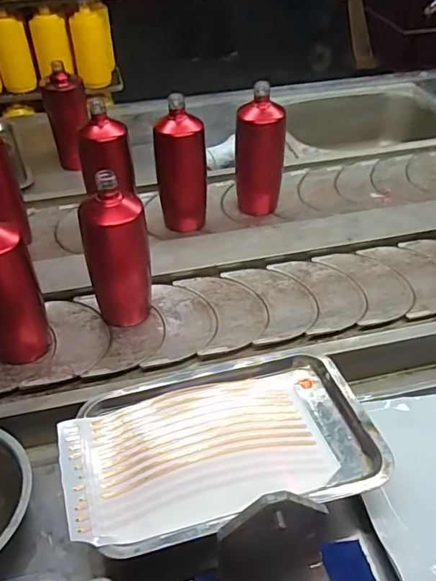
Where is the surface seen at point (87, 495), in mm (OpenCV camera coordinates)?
(-127, 198, 461)

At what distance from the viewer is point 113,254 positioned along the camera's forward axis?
0.646 metres

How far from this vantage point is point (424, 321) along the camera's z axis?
721 mm

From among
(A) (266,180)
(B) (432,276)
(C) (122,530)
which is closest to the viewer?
(C) (122,530)

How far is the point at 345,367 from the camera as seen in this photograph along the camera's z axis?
693 millimetres

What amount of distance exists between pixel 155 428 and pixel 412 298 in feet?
1.444

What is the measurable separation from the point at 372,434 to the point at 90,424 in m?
0.302

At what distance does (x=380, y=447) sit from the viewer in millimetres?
498

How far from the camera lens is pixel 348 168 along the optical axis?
1080mm

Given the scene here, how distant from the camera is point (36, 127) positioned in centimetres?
131.2

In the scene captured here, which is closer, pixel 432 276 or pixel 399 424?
pixel 399 424

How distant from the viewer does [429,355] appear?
72.2 cm

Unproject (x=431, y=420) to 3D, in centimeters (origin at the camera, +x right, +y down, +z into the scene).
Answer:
(25.7, 15.9, 59.9)

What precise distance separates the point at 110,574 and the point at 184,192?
2.040ft

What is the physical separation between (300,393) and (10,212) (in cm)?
55.1

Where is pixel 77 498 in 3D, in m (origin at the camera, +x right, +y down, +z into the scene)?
(-0.135, 0.199, 0.456)

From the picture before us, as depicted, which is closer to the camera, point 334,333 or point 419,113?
point 334,333

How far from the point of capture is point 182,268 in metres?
0.807

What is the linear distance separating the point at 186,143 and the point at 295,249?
0.787 ft

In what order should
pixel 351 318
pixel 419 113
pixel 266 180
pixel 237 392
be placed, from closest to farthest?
pixel 237 392, pixel 351 318, pixel 266 180, pixel 419 113

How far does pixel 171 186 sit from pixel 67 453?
1.689 ft

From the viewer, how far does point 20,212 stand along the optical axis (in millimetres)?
840

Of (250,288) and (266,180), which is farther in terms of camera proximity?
(266,180)
